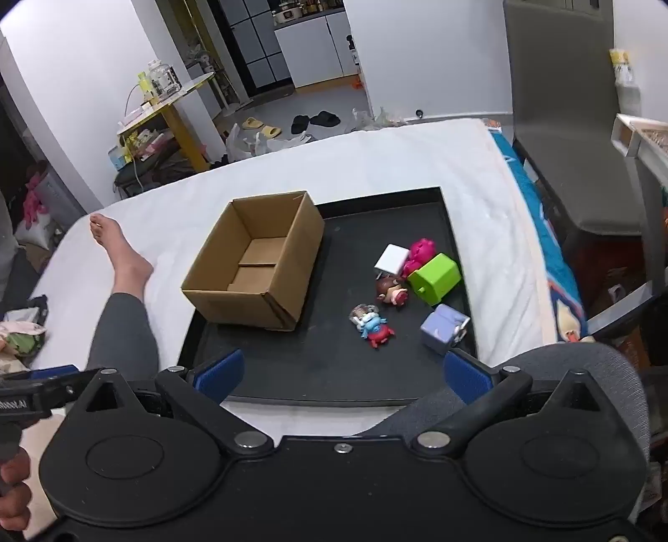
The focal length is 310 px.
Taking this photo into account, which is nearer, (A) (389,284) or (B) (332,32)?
(A) (389,284)

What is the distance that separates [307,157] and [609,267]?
0.785 meters

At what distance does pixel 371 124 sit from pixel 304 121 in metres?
0.621

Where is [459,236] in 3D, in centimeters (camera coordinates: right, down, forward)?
(17.8, -6.4, 45.8)

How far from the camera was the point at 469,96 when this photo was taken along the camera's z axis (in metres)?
1.365

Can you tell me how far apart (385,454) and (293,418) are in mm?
339

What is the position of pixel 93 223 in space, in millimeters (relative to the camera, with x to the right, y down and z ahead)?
(-619, -135, 581)

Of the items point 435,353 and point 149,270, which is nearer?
point 435,353

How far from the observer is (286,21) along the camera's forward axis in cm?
197.8

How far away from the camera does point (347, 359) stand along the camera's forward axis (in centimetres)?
38.2

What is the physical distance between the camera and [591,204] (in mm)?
446

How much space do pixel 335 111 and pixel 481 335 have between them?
2089mm

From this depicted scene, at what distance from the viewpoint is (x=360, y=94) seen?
6.969ft

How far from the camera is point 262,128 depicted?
2136mm

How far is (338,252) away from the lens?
495 mm

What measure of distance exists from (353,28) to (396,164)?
1.114m

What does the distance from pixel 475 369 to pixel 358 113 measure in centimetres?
158.8

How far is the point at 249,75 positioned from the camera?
2.768m

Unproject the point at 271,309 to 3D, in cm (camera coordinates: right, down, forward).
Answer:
(-8.8, 3.9, 37.0)

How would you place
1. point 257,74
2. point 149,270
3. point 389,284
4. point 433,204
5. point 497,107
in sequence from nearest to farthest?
point 389,284 < point 433,204 < point 149,270 < point 497,107 < point 257,74

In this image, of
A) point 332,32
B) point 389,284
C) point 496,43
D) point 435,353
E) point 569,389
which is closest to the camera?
point 569,389

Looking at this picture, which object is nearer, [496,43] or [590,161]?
[590,161]

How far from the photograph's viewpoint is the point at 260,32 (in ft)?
7.788
